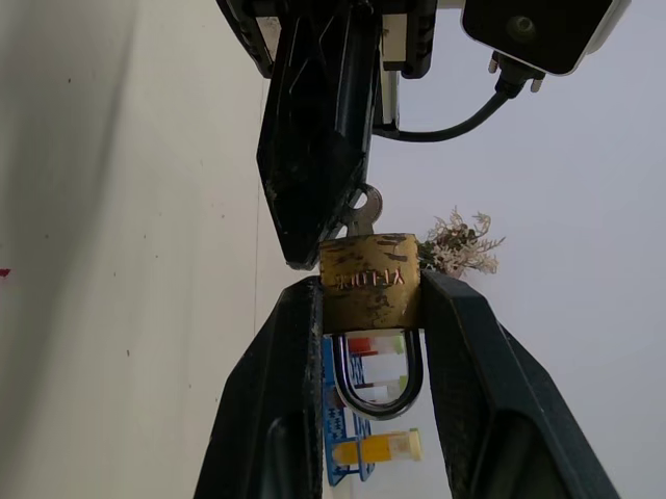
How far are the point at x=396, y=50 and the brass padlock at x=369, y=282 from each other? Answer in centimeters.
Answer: 7.2
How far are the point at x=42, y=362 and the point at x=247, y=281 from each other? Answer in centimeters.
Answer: 22.0
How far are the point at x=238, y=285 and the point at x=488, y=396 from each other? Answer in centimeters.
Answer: 30.3
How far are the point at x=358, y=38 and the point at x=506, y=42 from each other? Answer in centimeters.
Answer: 5.3
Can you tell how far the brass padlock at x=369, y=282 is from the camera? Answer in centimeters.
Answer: 9.5
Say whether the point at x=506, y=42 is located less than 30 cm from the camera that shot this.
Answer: Yes
